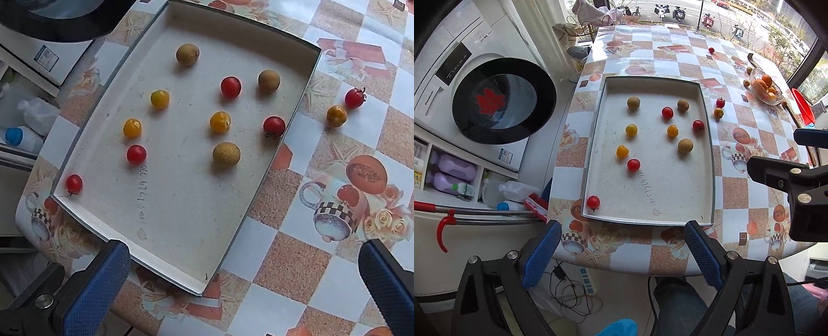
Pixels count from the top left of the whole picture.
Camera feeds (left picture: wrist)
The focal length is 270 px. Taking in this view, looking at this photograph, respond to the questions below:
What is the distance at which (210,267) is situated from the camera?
27.6 cm

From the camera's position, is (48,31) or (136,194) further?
(48,31)

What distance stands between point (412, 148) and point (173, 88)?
30.0 centimetres

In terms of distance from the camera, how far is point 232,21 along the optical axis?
0.30 m

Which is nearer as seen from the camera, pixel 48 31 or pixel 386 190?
pixel 386 190

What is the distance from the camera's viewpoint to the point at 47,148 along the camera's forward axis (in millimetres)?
341

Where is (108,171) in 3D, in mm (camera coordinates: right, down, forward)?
(-119, 5, 313)

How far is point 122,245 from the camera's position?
109mm

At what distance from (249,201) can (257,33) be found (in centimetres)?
19.9

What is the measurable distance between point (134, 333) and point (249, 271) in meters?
0.77

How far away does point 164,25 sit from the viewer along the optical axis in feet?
1.09

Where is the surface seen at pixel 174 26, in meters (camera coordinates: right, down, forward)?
(-0.049, -0.191, 0.337)

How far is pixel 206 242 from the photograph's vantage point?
280mm

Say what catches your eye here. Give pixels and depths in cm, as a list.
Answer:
- red tomato [355,97]: 26.6 cm
- orange tomato [335,116]: 26.5 cm

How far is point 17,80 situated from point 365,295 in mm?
1174

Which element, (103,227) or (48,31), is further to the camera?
(48,31)

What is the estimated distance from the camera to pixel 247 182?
284 millimetres

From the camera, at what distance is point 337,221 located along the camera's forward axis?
26.3 centimetres
